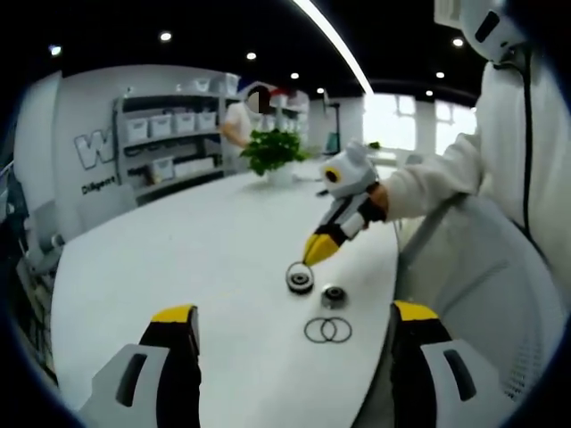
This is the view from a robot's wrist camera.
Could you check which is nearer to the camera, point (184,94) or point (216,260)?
point (216,260)

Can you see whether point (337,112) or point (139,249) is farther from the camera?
point (337,112)

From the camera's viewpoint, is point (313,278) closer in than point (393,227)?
yes

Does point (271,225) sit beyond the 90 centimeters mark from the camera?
no

